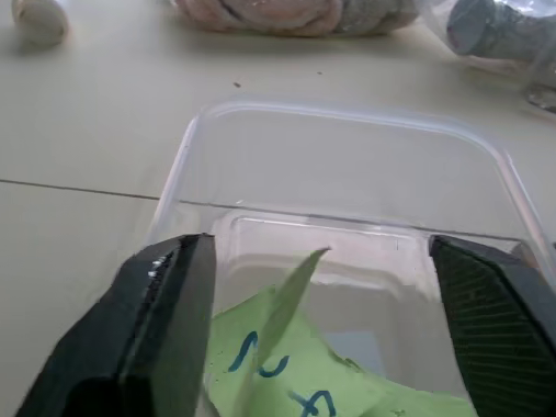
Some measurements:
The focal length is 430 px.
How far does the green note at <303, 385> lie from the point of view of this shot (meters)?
Roughly 0.150 m.

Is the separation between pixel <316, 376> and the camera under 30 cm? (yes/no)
Yes

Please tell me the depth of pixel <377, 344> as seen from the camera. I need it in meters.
It's about 0.169 m away.

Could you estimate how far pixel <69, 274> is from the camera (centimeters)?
That's 18.9 cm.

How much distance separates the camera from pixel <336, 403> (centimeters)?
Approximately 14.5 cm.

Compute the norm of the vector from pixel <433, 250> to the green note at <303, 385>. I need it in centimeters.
That's roughly 7.8 cm.

